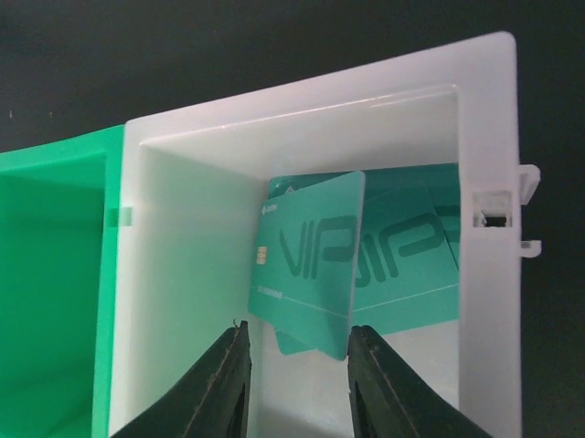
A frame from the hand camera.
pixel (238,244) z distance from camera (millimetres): 166
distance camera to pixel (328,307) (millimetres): 121
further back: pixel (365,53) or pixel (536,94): pixel (365,53)
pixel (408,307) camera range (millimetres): 139
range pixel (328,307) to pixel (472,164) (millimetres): 68
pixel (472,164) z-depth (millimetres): 70
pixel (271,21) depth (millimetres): 197
